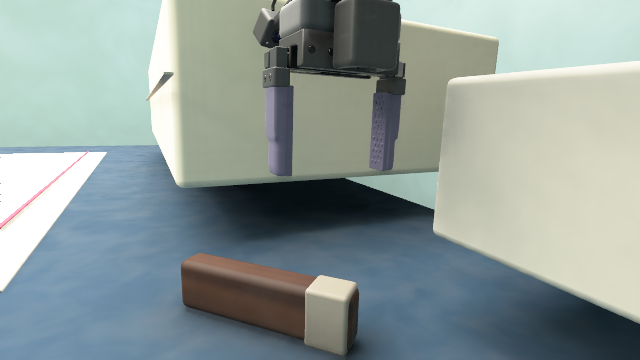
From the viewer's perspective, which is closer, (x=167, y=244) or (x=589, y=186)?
(x=589, y=186)

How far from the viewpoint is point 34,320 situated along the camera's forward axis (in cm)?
25.2

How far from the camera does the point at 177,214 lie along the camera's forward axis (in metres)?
0.513

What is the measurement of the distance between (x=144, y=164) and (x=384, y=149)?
88.1cm

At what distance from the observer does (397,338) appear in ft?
0.803

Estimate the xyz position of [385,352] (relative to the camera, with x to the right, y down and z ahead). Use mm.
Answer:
(44, 115, 230)

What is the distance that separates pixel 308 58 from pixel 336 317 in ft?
0.520

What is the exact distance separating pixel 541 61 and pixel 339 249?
130.2 cm

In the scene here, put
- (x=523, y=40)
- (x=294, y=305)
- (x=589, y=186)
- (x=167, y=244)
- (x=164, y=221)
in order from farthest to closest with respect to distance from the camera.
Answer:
(x=523, y=40) → (x=164, y=221) → (x=167, y=244) → (x=294, y=305) → (x=589, y=186)

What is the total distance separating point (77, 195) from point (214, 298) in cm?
49.2

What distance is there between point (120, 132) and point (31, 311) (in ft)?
8.180

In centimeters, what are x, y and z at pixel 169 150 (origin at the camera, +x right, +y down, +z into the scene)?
(-18.4, -3.6, 42.1)

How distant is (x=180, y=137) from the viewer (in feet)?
1.166

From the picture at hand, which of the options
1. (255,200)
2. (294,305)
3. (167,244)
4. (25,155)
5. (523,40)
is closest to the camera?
(294,305)

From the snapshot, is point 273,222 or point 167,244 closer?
point 167,244

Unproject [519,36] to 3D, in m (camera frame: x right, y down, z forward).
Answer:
(0.782, -0.562, 1.354)

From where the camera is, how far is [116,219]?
0.482 meters

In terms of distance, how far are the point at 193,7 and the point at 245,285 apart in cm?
27.0

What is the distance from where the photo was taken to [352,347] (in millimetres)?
234

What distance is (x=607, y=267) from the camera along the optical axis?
0.551 feet

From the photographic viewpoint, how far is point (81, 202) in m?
0.560

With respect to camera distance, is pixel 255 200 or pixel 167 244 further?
pixel 255 200

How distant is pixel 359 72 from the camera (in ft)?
0.706
